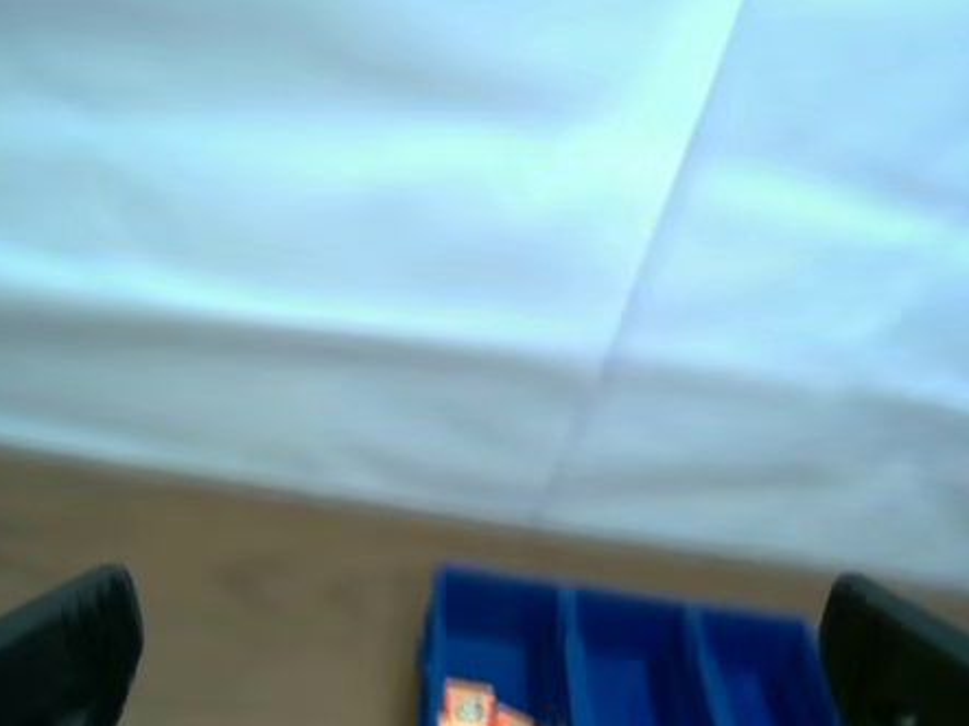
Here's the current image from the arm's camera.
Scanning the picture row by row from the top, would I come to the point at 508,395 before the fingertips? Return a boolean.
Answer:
True
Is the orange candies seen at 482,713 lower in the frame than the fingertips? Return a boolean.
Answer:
True
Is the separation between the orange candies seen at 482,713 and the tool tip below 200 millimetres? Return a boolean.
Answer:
False
